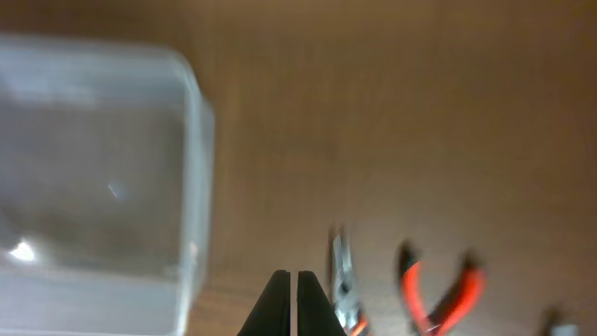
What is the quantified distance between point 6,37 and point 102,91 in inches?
3.97

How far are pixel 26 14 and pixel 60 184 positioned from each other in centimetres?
15.9

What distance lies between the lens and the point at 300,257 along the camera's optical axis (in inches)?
11.89

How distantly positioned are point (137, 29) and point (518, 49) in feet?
1.161

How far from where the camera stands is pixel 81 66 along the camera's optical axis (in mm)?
294

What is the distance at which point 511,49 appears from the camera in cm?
30.7

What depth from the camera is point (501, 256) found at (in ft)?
1.009

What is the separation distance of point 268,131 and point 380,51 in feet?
0.417

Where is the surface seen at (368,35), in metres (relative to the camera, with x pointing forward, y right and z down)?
(0.303, 0.065, -0.122)

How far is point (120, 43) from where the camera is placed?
0.969 ft

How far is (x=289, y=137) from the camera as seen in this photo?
301mm

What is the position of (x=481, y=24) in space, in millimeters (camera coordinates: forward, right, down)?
(306, 170, -133)

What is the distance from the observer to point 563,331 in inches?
11.78

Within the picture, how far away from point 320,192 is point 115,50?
228 mm

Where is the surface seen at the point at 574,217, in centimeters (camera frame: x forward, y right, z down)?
(30.9, 25.8, 4.6)

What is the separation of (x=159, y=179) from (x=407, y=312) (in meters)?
0.259

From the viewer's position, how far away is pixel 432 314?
1.002 ft

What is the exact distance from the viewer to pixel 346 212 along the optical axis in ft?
0.994
